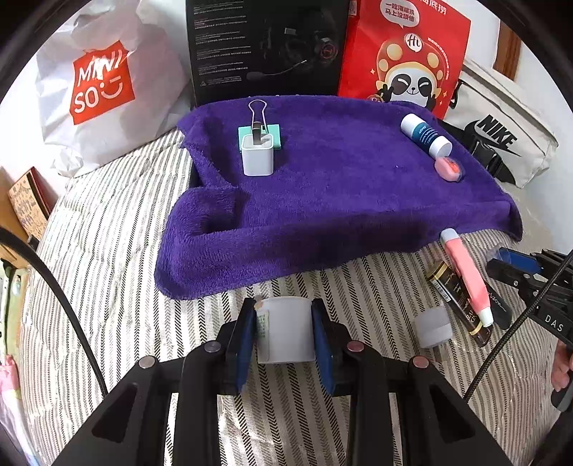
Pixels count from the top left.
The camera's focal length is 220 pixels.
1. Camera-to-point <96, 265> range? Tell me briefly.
The depth of point <96, 265> is 13.6 centimetres.
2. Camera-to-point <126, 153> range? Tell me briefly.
The depth of point <126, 153> is 22.3 centimetres.
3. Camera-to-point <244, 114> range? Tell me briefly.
The depth of point <244, 114> is 22.0 centimetres.
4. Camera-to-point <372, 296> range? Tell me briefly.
The depth of point <372, 296> is 13.1 centimetres.
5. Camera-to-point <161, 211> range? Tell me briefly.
The depth of point <161, 211> is 16.6 centimetres.
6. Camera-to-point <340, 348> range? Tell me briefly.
The depth of point <340, 348> is 7.6 centimetres.
